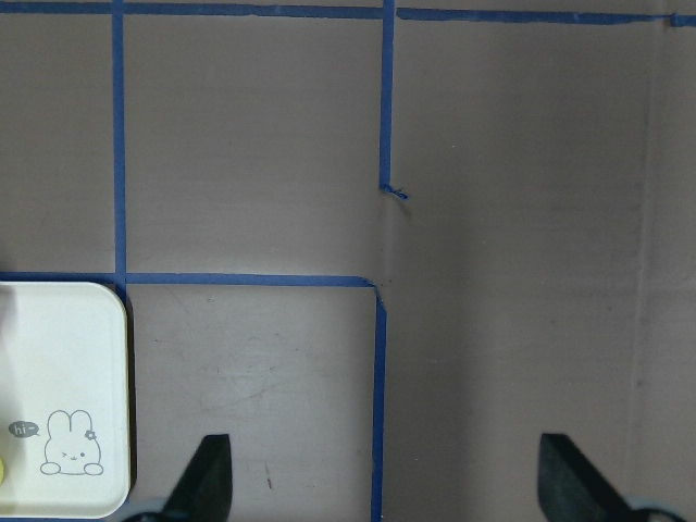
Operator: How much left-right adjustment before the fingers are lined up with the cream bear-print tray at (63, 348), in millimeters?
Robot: 279 left
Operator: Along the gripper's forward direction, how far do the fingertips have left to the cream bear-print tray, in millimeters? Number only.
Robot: 301
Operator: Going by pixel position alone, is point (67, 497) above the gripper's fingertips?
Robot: no
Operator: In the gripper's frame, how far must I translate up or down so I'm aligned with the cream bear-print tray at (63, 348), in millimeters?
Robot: 54 down
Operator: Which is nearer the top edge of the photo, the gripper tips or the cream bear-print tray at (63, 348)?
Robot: the cream bear-print tray at (63, 348)
